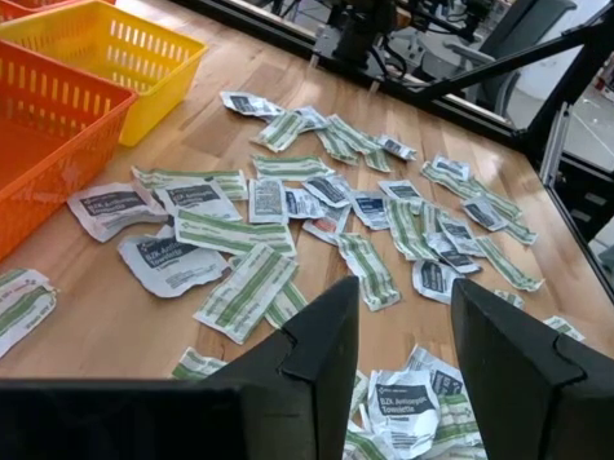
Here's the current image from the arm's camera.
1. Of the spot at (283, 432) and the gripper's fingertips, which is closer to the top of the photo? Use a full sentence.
The gripper's fingertips are closer to the top edge than the spot at (283, 432).
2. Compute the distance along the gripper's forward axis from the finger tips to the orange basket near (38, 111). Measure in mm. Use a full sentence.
Along where the gripper points, the separation between its tips and the orange basket near (38, 111) is 224 millimeters.
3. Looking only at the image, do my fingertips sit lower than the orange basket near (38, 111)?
Yes.
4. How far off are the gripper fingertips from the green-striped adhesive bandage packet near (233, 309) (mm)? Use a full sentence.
The distance from the fingertips to the green-striped adhesive bandage packet near (233, 309) is 190 millimeters.
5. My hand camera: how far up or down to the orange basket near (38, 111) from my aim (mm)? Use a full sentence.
According to the wrist camera, the orange basket near (38, 111) sits relative to the claw's center line at 34 millimeters up.
